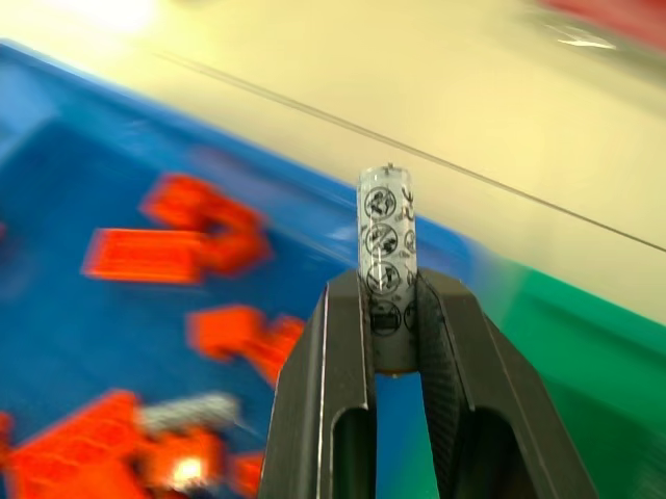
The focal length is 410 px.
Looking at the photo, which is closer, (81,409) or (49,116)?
(81,409)

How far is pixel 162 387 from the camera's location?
207 millimetres

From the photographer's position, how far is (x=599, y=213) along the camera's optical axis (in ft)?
0.769

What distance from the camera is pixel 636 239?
225 mm

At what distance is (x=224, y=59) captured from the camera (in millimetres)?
326

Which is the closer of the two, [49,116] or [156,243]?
[156,243]

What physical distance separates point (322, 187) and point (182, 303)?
105 mm

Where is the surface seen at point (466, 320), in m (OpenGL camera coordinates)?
(0.024, -0.012, -0.070)

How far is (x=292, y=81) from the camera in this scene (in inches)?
12.05

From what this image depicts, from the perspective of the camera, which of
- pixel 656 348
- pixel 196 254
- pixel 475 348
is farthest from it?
pixel 196 254

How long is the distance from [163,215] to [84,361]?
0.090 meters

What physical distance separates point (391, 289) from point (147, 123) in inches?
7.88

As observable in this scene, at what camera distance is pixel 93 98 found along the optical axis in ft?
0.793

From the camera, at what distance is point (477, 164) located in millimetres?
258

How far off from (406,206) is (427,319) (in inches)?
1.10

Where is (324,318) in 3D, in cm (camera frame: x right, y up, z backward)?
(-0.1, -1.2, -7.3)

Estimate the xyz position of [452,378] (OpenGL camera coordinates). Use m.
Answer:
(0.019, -0.020, -0.062)

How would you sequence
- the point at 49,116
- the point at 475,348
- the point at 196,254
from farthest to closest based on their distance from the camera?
the point at 49,116 > the point at 196,254 > the point at 475,348

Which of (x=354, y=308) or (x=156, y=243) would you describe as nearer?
(x=354, y=308)

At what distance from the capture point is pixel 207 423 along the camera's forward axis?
0.627 ft

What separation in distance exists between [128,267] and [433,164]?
19.3cm

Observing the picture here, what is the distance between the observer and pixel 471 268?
15.4 centimetres

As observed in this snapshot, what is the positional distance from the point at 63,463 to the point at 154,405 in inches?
1.72
